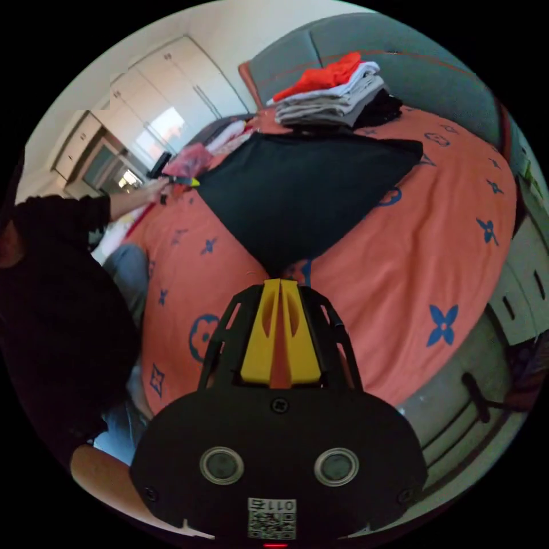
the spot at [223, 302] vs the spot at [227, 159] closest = The spot at [223, 302]
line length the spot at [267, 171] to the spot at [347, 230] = 36 cm
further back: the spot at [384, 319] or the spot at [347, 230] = The spot at [347, 230]
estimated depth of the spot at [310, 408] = 4 cm
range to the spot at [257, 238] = 37 cm
